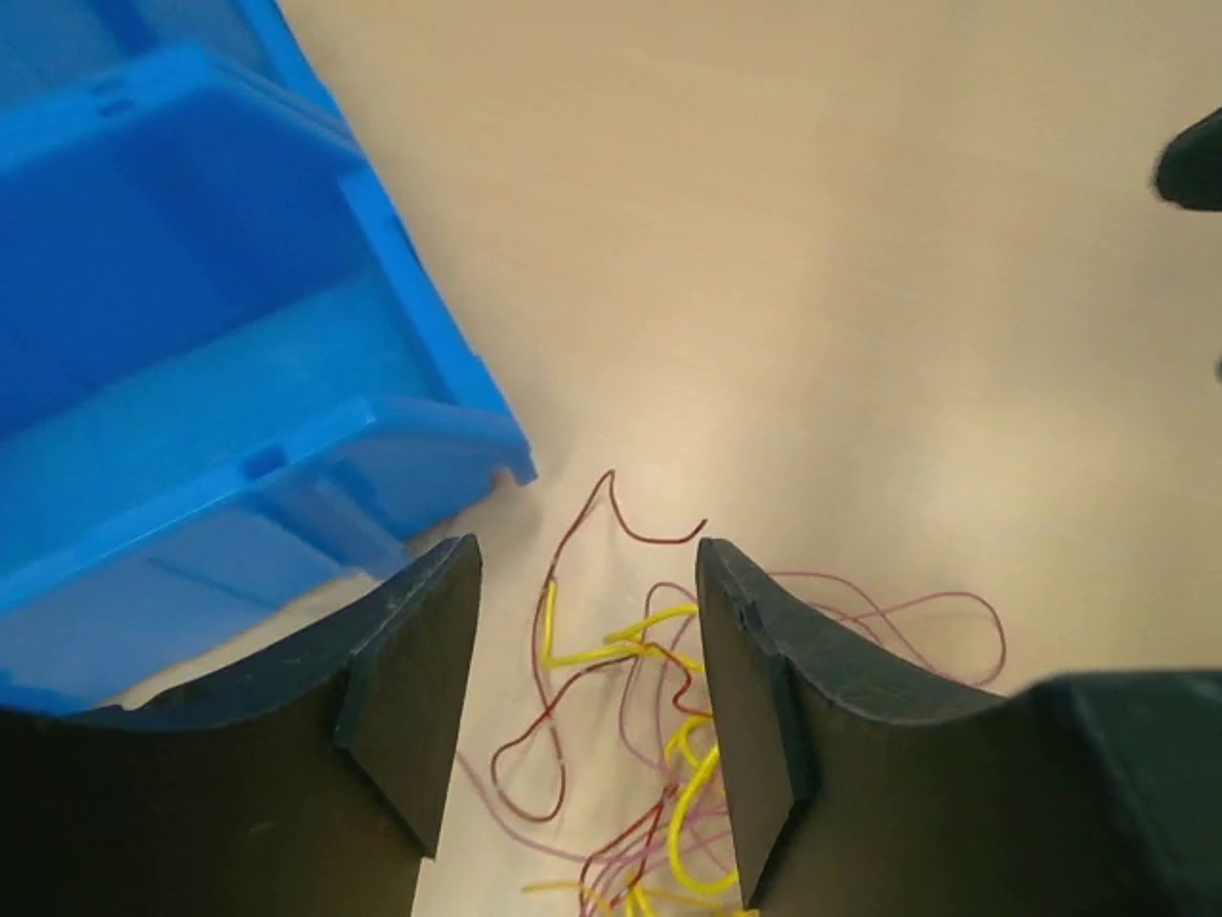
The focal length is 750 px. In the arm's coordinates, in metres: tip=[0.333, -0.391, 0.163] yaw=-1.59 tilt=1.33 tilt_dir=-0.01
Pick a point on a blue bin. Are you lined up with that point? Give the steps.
Blue bin: at (249, 400)
Spot straight below the gripper: (621, 673)
Error right in the image ≈ -0.157 m
Error up in the image ≈ 0.114 m
Image right, in the arm's axes = (cos(yaw), sin(yaw)) = (cos(-1.59), sin(-1.59)) = (-0.019, -1.000)
Image up, in the arm's axes = (-sin(yaw), cos(yaw)) = (1.000, -0.019)
Move = error right * image right + error up * image up = -0.157 * (-0.019, -1.000) + 0.114 * (1.000, -0.019) = (0.117, 0.155) m
New position = tip + move = (0.333, -0.391) + (0.117, 0.155) = (0.450, -0.236) m
Length of the move = sqrt(0.117^2 + 0.155^2) = 0.194 m
Lined up (within 0.02 m)? 0.194 >= 0.02, so no
